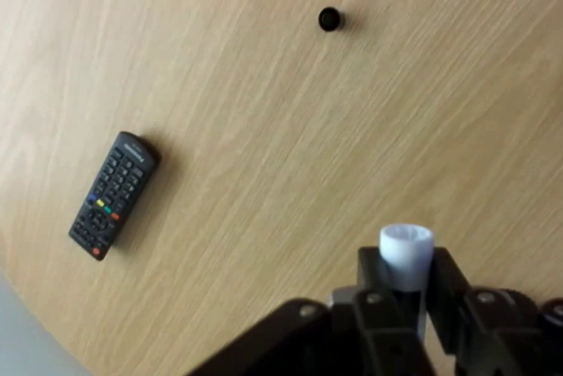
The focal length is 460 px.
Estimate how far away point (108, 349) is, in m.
0.623
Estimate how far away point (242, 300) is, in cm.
52.7
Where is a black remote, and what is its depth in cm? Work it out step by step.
Pixel: (131, 162)
Edges: (93, 184), (132, 207)
Apparent size = √((132 − 93)² + (207 − 184)²) = 45 px
Physical size ≈ 4.9 cm
Distance = focal length × physical size / apparent size = 460 × 4.9 / 45 = 50.1 cm
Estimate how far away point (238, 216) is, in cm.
48.7
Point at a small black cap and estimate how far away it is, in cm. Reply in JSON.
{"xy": [329, 19], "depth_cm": 36.8}
